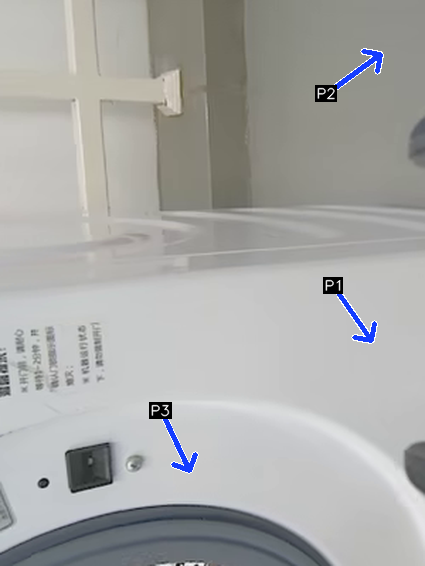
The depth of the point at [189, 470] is 38 cm.
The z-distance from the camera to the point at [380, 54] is 81 cm.
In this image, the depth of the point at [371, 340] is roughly 39 cm.
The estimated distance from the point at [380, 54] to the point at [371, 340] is 52 cm.
